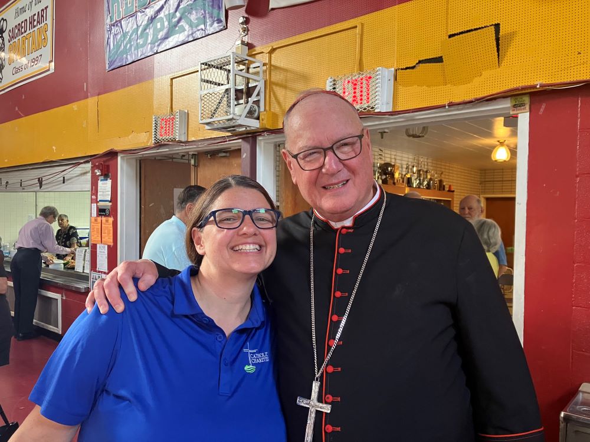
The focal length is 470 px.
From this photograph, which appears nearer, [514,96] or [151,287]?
[151,287]

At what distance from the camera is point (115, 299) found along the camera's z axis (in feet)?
4.52

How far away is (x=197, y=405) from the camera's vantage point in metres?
1.35

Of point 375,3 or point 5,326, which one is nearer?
point 375,3

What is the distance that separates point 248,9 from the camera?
3.87 metres

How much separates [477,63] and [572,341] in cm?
157

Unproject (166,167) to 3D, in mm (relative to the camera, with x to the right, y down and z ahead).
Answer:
(-1544, -640, 5590)

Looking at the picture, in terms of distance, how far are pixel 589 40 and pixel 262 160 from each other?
7.83 ft

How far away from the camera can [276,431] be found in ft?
4.75

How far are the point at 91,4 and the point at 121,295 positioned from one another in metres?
5.35

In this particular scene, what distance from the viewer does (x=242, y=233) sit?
57.1 inches

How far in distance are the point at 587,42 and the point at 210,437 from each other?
2399mm

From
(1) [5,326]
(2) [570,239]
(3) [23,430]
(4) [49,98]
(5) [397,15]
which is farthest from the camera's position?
(4) [49,98]

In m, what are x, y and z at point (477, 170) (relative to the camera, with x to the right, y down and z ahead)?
(4.14, -1.16, 10.57)

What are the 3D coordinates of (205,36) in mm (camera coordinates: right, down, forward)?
(-810, -1670, 4227)

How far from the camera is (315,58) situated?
3.41 m

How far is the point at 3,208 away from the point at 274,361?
31.1 ft

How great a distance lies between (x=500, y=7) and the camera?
8.25ft

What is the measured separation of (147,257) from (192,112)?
1514mm

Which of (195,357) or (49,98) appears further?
(49,98)

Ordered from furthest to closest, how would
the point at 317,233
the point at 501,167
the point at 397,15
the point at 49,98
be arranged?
the point at 501,167 > the point at 49,98 > the point at 397,15 > the point at 317,233

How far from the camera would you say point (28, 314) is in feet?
21.0

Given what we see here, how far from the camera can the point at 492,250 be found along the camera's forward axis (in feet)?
15.1
